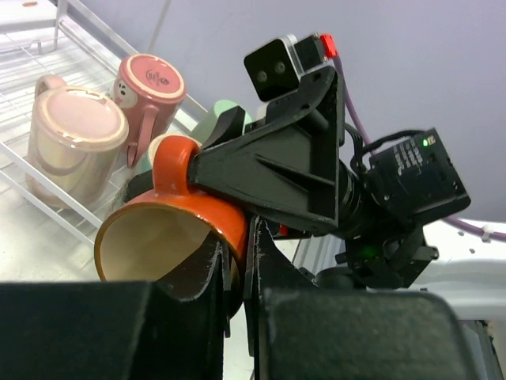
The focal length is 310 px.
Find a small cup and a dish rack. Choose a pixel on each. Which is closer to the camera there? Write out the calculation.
Small cup: pixel (148, 90), depth ~ 36.9 cm
Dish rack: pixel (43, 43), depth ~ 52.6 cm
Depths: 36.9 < 52.6
Closer to the camera: small cup
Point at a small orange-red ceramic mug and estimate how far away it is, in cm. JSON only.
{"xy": [146, 237], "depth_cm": 15.1}
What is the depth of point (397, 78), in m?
0.524
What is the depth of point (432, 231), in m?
0.295
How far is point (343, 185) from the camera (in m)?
0.222
